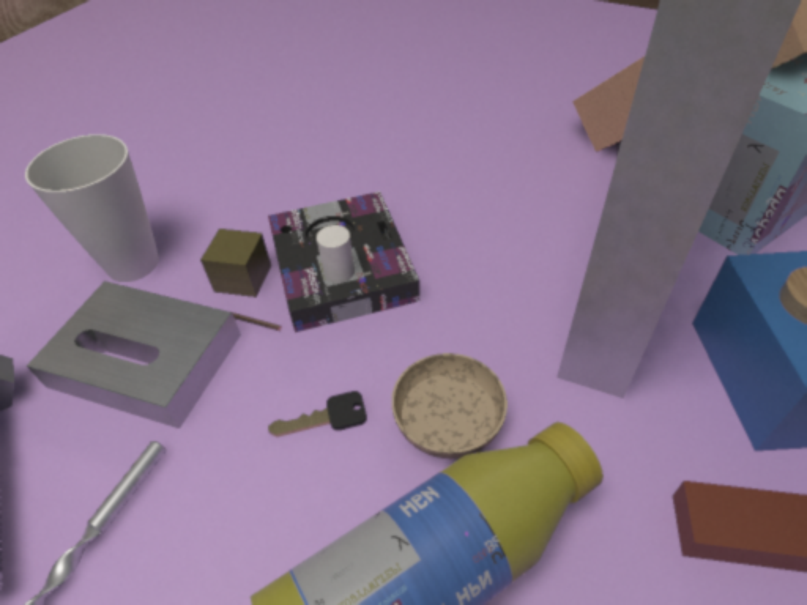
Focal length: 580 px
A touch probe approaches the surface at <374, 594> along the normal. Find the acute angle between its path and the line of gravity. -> ~14°
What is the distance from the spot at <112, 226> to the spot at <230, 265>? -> ~66 millimeters
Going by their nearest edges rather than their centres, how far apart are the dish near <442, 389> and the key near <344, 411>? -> ~14 millimeters
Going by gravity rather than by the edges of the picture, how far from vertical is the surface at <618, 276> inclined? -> ~0°
